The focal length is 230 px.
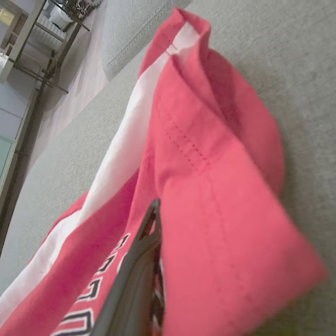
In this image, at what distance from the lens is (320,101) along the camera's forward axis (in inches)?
3.95

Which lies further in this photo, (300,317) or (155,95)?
(155,95)

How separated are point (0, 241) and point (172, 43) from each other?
2297mm

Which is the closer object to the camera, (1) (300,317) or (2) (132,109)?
(1) (300,317)

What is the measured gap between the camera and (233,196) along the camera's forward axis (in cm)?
6.8

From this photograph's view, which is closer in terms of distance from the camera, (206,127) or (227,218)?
(227,218)

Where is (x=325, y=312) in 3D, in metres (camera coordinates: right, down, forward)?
(0.053, 0.049, 0.072)

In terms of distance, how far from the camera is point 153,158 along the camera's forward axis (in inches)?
4.16

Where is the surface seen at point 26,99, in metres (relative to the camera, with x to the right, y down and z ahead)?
(-1.349, -0.648, 2.219)

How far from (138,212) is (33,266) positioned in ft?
0.35

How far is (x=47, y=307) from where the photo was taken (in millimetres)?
121

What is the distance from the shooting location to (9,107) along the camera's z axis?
207.7 cm

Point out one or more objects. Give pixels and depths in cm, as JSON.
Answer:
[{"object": "garment", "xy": [204, 186], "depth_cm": 7.7}]

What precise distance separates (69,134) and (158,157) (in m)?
0.31

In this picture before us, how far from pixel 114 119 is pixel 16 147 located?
86.56 inches

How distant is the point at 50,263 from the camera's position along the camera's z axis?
0.15 meters

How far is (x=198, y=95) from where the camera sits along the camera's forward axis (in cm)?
9.3

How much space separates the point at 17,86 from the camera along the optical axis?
2202 mm
